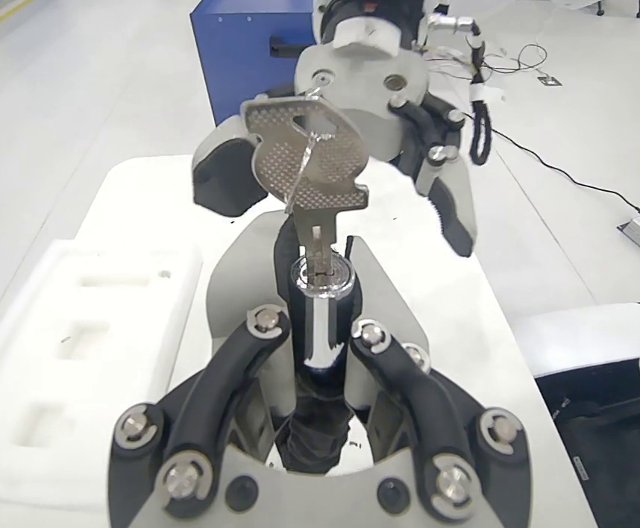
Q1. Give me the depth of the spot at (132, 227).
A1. approximately 0.549 m

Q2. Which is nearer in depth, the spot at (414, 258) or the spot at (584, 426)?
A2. the spot at (414, 258)

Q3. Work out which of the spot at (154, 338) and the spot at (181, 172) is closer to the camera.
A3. the spot at (154, 338)

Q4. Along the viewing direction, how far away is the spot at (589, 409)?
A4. approximately 0.700 m

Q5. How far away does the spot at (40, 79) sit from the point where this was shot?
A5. approximately 2.189 m

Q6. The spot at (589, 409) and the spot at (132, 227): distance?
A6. approximately 0.911 m

